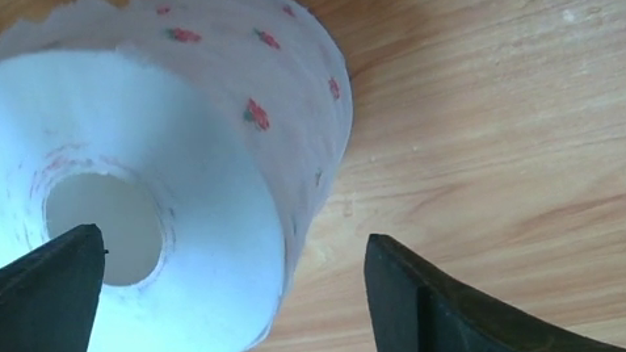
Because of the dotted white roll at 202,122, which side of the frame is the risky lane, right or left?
left
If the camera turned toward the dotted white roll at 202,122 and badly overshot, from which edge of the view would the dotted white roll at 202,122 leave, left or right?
right
